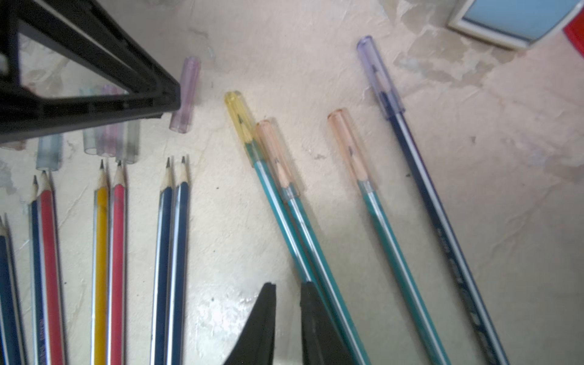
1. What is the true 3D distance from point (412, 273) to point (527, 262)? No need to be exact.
Around 0.05 meters, point to point.
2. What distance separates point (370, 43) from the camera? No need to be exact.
0.12 meters, roughly.
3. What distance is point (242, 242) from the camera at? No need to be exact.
The depth is 0.12 meters.
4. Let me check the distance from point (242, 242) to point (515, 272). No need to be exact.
About 0.14 meters, straight-line.
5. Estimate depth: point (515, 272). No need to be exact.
About 0.10 meters.
